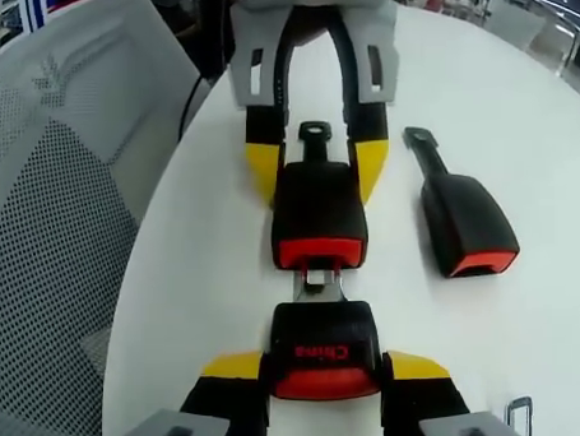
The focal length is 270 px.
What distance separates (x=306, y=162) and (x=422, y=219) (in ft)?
0.306

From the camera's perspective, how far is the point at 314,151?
0.208 meters

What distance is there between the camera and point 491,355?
4.50 inches

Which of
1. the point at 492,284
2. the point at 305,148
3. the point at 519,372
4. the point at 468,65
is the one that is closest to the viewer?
the point at 519,372

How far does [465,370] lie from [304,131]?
218 mm

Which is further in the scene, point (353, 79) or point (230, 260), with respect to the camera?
point (230, 260)

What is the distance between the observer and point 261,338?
136 mm

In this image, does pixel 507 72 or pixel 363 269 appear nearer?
pixel 363 269

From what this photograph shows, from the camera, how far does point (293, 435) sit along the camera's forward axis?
0.332 ft

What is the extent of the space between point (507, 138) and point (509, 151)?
0.031 m

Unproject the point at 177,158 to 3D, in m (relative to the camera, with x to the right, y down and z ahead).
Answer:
(-0.108, -0.058, 0.240)

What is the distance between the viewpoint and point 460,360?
11.6cm

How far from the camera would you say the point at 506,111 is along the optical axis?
11.05 inches

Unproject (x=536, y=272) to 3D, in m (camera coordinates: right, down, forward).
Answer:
(0.196, 0.039, 0.146)

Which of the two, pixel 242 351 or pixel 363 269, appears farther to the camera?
pixel 363 269

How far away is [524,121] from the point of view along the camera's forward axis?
26.9cm

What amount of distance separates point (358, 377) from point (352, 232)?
0.073 metres

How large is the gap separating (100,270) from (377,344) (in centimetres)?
22.7

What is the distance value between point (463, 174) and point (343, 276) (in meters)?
0.155

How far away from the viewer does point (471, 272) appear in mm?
142

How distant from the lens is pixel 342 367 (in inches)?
3.94

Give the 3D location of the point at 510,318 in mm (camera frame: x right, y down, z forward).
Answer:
(147, 65, 127)

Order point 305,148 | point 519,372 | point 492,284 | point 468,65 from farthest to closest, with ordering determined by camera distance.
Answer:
1. point 468,65
2. point 305,148
3. point 492,284
4. point 519,372
